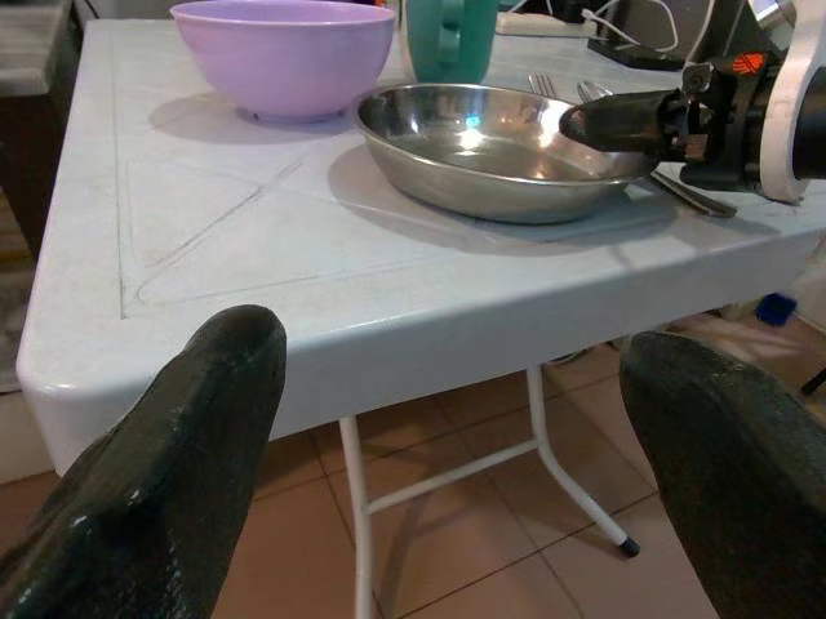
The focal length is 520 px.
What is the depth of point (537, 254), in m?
0.22
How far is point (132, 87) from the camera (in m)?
0.40
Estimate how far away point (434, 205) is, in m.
0.25
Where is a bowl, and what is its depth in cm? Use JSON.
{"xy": [288, 58], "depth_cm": 30.1}
